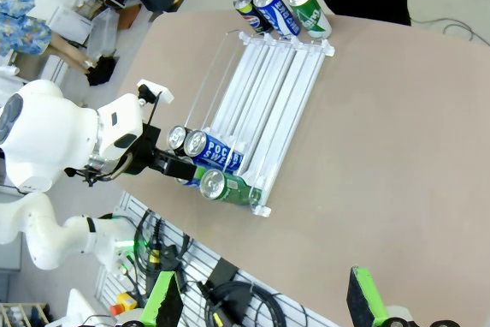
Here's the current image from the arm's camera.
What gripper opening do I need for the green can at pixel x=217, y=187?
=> Roughly 4.8 cm.
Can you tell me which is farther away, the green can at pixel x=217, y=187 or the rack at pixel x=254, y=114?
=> That's the rack.
